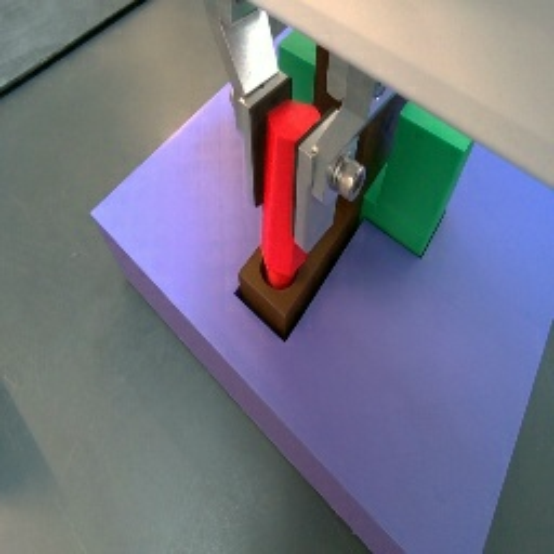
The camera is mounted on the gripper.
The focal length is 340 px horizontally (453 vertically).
Quick one: depth of point (355, 371)?
15.7 cm
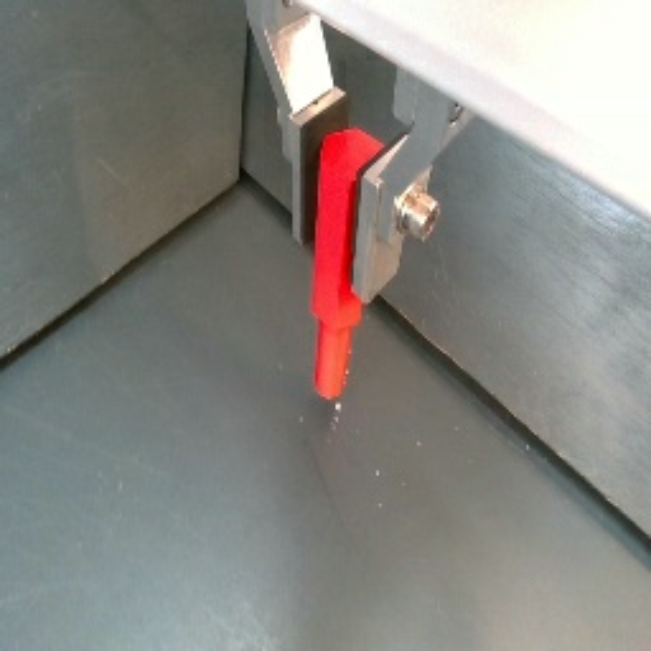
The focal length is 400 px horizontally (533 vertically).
Quick one: depth of point (138, 278)?
24.4 cm
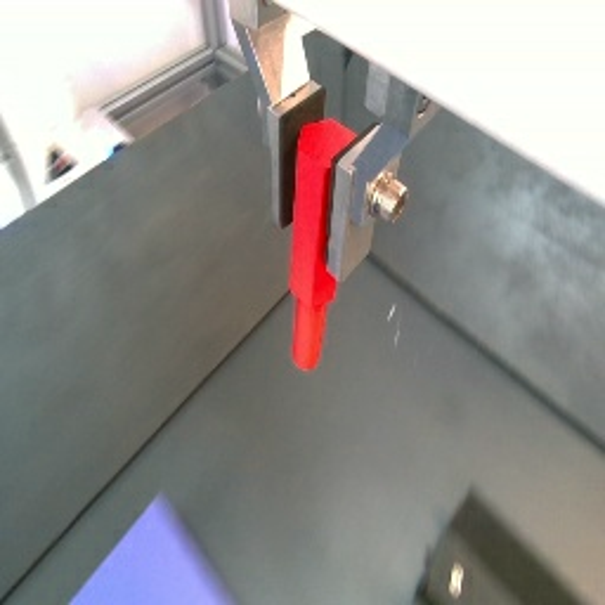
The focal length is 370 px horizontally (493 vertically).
Quick one: depth of point (332, 256)?
13.9 cm
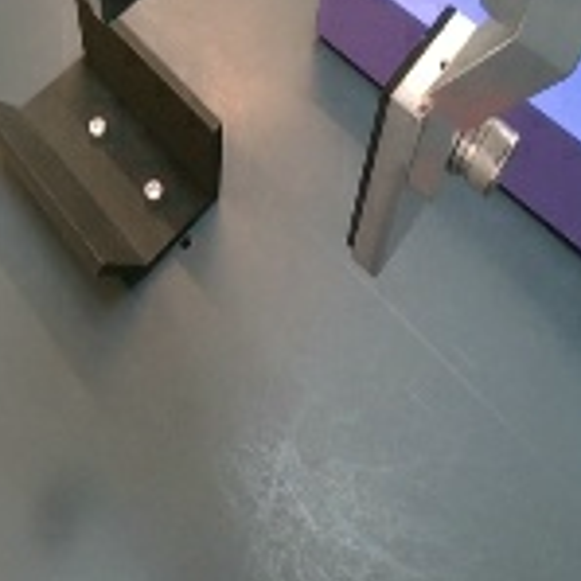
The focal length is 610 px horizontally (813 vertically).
Quick one: depth of point (224, 154)?
36.6 cm
